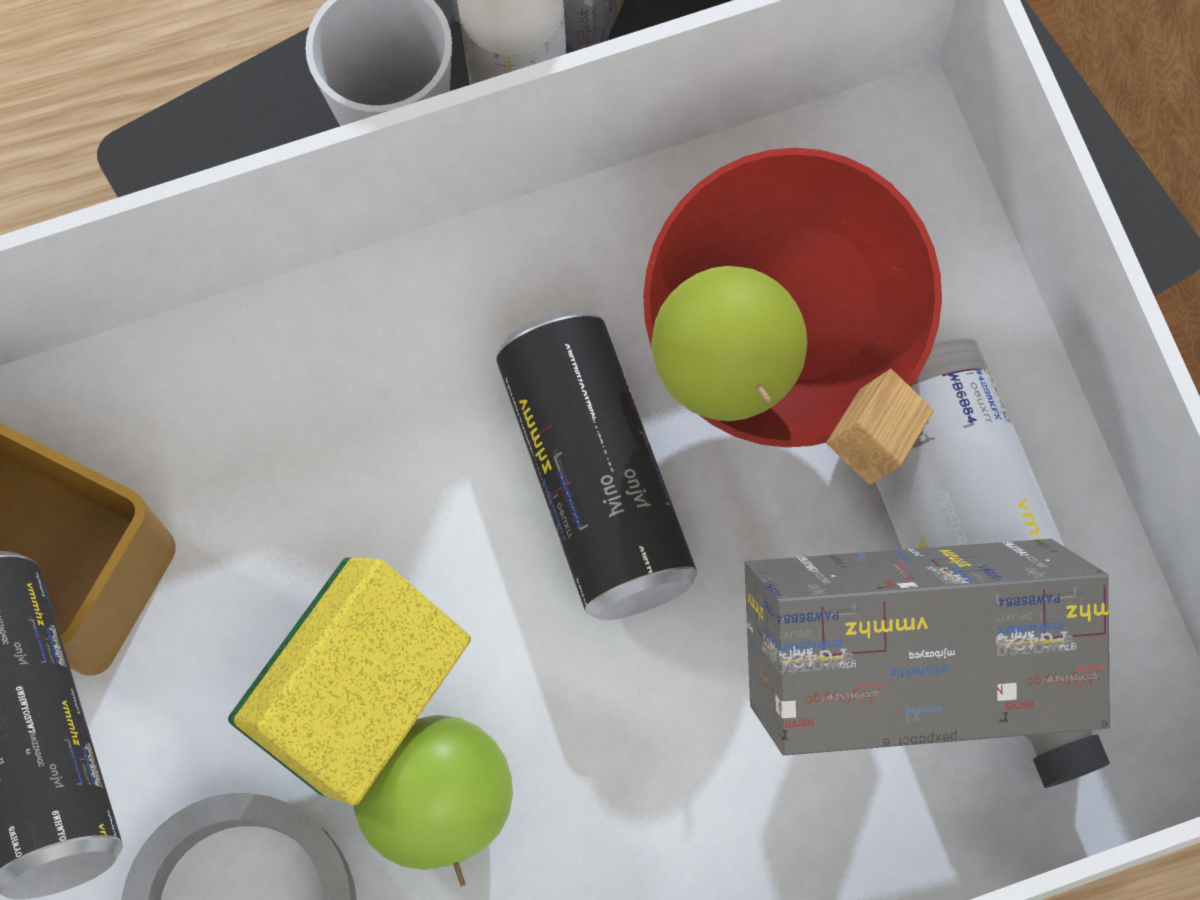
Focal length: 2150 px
Prompt: Camera-wise, the box at x=927, y=645 or the cup at x=378, y=55, which is closer?
Response: The box

Prompt: Find the depth of the block at x=880, y=427.
Response: About 0.889 m

Prompt: Between the spot at pixel x=301, y=308 and the sponge at x=350, y=679, which is further from where the shot was taken?
Response: The spot at pixel x=301, y=308

Prompt: Camera-to-spot at pixel x=659, y=665 range?
Response: About 0.977 m

Prompt: depth from camera for the spot at pixel x=462, y=187
Response: About 1.012 m

